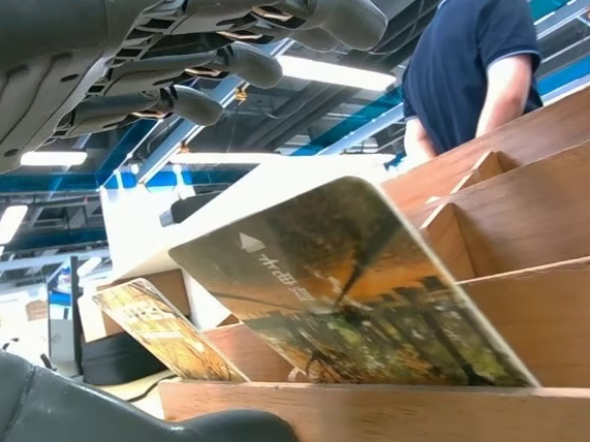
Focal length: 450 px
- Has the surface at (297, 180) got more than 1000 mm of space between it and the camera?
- no
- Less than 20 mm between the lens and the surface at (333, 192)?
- no
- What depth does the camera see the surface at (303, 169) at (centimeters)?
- 52.6 cm
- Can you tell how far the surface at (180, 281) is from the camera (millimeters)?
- 1041 mm
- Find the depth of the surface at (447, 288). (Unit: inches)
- 2.4 in
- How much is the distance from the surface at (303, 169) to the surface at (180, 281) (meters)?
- 0.621 m
